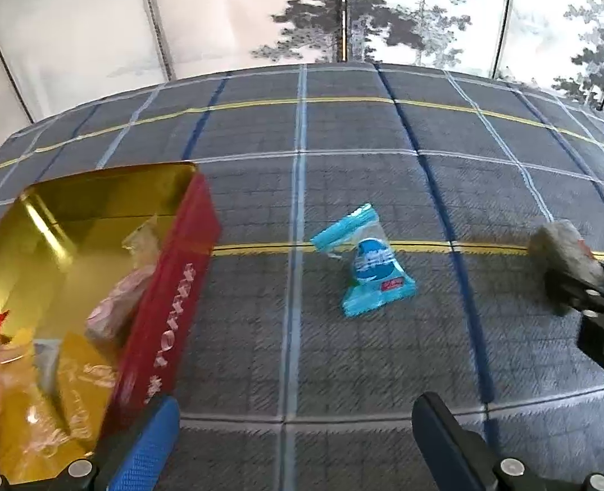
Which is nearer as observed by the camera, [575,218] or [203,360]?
[203,360]

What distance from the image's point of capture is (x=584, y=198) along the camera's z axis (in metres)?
0.255

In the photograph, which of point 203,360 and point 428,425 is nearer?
point 428,425

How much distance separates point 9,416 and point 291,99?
37.7 centimetres

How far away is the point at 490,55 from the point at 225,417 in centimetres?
115.4

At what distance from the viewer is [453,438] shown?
74 millimetres

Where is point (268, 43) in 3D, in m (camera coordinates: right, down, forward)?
(-0.085, -0.551, 0.817)

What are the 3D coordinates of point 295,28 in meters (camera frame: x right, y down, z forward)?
(-0.013, -0.574, 0.783)

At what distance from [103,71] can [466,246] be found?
3.458ft

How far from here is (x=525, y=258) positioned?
20.6 centimetres

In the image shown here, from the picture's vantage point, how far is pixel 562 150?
0.312m

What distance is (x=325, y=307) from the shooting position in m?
0.188

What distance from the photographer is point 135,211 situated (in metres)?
0.242

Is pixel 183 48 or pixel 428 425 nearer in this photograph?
pixel 428 425

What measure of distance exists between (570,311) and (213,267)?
237 millimetres

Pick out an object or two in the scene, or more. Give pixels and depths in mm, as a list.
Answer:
- blue candy packet [367, 267]: 177 mm
- red toffee tin [162, 315]: 151 mm

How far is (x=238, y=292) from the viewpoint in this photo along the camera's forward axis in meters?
0.198

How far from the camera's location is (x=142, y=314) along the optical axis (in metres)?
0.133
